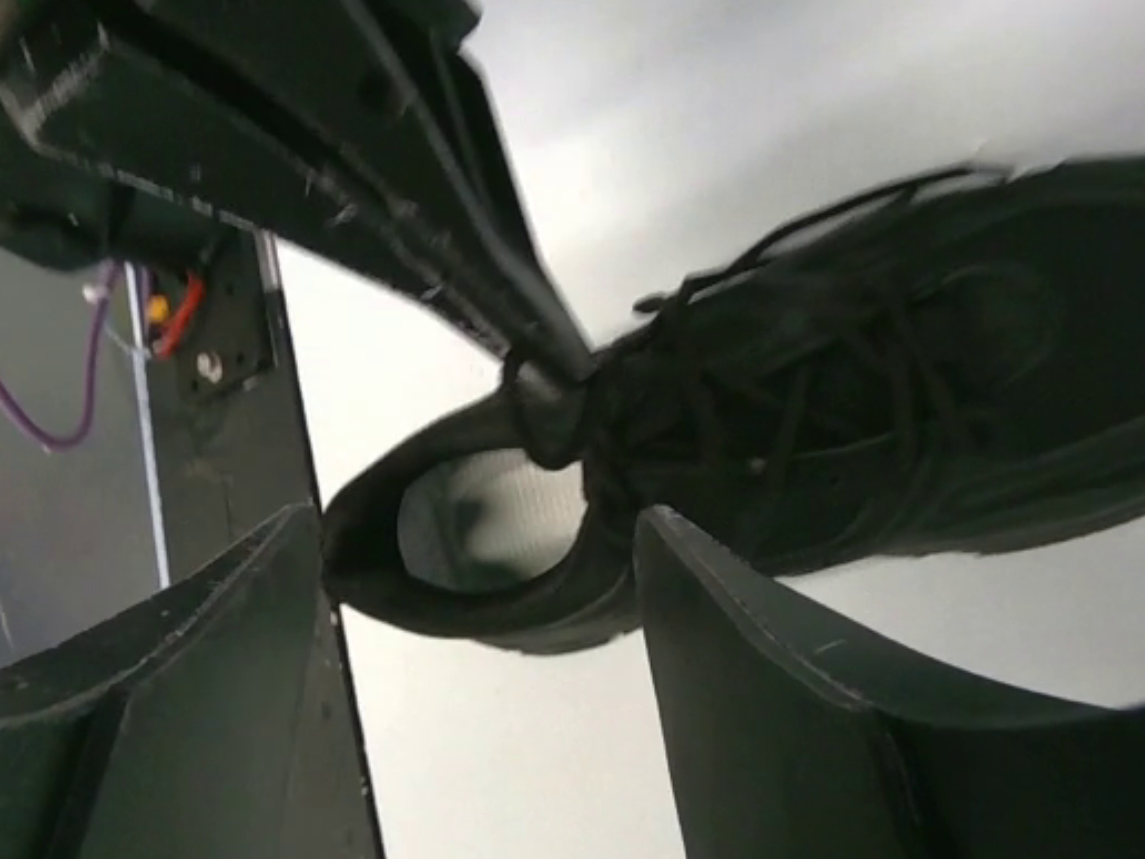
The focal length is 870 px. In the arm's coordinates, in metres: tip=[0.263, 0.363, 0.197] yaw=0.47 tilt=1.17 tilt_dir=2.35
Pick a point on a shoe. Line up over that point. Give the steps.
Shoe: pixel (924, 371)
Going straight down, the gripper lands at: (785, 550)
Offset right in the picture: about 0.059 m
Offset up in the picture: about 0.037 m
Picture right, in the arm's axes = (cos(yaw), sin(yaw)) = (cos(0.47), sin(0.47)) = (0.892, 0.453)
Picture up, in the arm's axes = (-sin(yaw), cos(yaw)) = (-0.453, 0.892)
Move = offset right * picture right + offset up * picture up = 0.059 * (0.892, 0.453) + 0.037 * (-0.453, 0.892) = (0.036, 0.060) m
Goal = tip + move = (0.263, 0.363) + (0.036, 0.060) = (0.299, 0.423) m
Distance to move = sqrt(0.036^2 + 0.060^2) = 0.070 m
Lined up already (within 0.02 m)? 0.070 >= 0.02, so no
